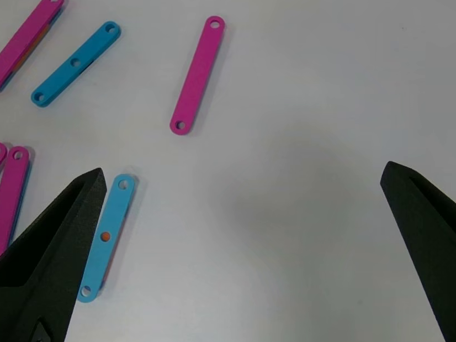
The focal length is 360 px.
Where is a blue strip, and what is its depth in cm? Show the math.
Position in the image: (101, 39)
Opposite edges: (35, 103), (117, 25)
Apparent span = sqrt((117 - 35)^2 + (103 - 25)^2) = 113 px
True span: about 11.8 cm
Distance = focal length * true span / apparent span = 360 * 11.8 / 113 = 37.6 cm
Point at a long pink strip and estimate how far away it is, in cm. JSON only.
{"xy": [8, 196], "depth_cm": 33.6}
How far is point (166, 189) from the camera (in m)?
0.34
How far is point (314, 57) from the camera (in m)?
0.37
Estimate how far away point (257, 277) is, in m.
0.32
